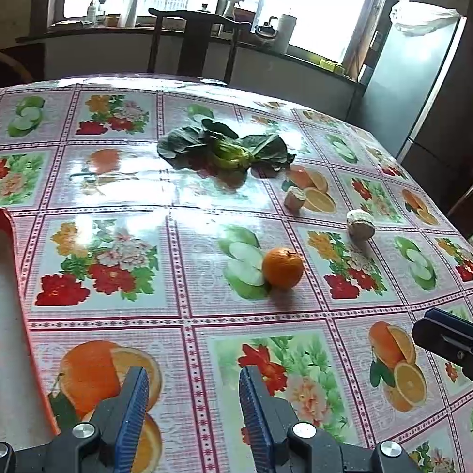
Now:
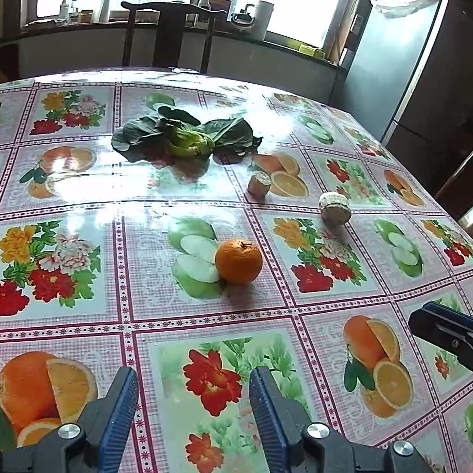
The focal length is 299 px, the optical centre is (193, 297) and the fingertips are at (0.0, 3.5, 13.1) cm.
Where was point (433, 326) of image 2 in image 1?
[438, 336]
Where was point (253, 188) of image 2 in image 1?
[290, 202]
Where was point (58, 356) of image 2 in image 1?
[122, 345]
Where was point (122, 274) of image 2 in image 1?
[179, 273]
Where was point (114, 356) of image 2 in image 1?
[176, 347]
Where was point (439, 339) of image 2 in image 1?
[444, 349]
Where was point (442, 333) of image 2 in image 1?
[447, 344]
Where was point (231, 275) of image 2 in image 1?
[276, 280]
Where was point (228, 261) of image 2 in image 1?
[275, 267]
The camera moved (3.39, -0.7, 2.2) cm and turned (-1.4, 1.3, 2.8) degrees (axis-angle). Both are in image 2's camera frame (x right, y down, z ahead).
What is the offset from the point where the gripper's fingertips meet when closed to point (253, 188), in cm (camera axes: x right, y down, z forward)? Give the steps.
Match in image 1: (290, 202)
Lens distortion: too large to triangulate
Depth by eye ≈ 29.3 cm
Right of the camera ≈ 6.4 cm
Down from the camera ≈ -11.3 cm
Offset = (right, down, depth) - fingertips = (6.4, -11.3, 29.3) - (0.0, 3.5, 13.1) = (6.4, -14.8, 16.2) cm
Between the fingers? no
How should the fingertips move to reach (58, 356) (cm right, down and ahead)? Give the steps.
Match in image 1: (122, 345)
Lens distortion: too large to triangulate
Depth by eye ≈ 16.9 cm
Right of the camera ≈ -8.3 cm
Down from the camera ≈ 3.7 cm
Offset = (right, down, depth) - fingertips = (-8.3, 3.7, 16.9) - (0.0, 3.5, 13.1) = (-8.3, 0.2, 3.8) cm
Between the fingers? no
